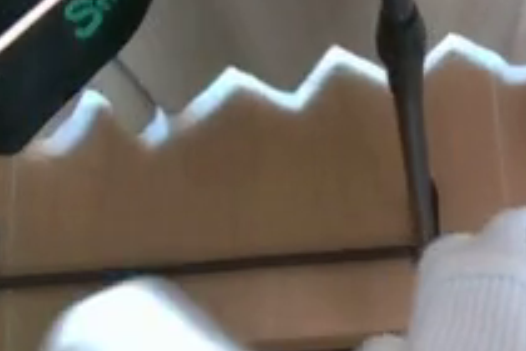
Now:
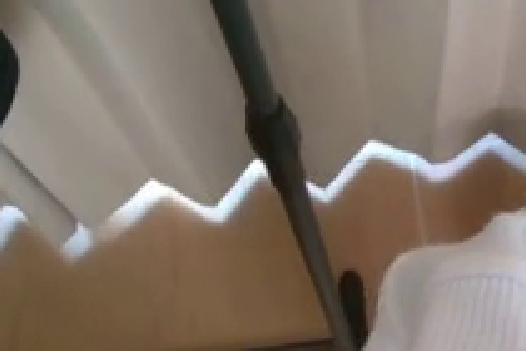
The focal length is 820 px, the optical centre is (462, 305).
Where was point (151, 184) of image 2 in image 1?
[230, 70]
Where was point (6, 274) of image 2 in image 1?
[88, 160]
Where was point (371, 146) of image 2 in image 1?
[451, 40]
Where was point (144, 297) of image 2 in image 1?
[221, 194]
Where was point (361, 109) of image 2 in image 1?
[445, 11]
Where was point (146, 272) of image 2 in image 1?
[224, 169]
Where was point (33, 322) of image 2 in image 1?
[115, 213]
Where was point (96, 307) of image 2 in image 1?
[175, 202]
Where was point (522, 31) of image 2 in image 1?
out of view
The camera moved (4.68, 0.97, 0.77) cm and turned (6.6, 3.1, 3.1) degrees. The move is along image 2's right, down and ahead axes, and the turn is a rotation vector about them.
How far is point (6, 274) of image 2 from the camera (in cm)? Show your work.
In image 1: (88, 160)
Lens distortion: too large to triangulate
Estimated depth ≈ 139.7 cm
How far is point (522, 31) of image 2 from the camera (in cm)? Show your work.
In image 1: out of view, so can't triangulate
Estimated depth ≈ 118.7 cm
